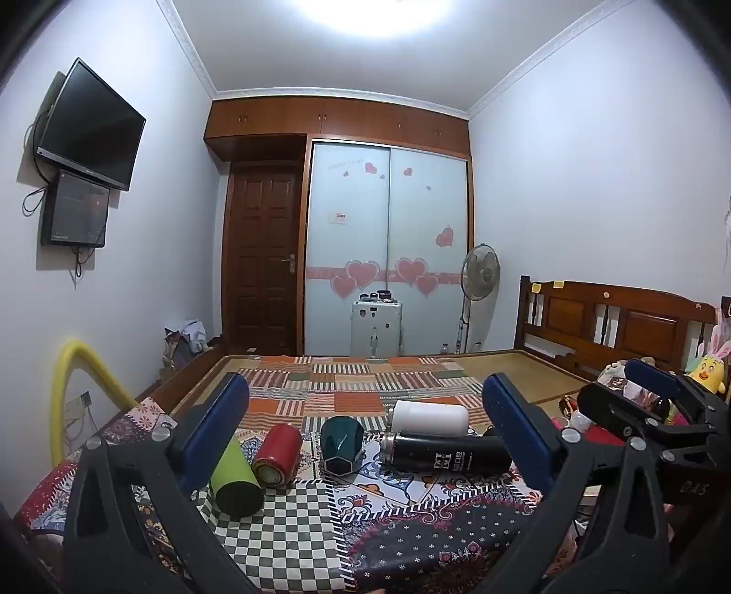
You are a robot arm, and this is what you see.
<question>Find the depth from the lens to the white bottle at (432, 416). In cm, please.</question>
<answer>43.5</answer>
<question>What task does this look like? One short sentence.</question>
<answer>It looks like handling or sorting cups and bottles lying on a bed.</answer>
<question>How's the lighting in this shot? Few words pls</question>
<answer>bright ceiling light, slightly blown out</answer>
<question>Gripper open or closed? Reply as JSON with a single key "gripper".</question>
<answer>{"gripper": "open"}</answer>
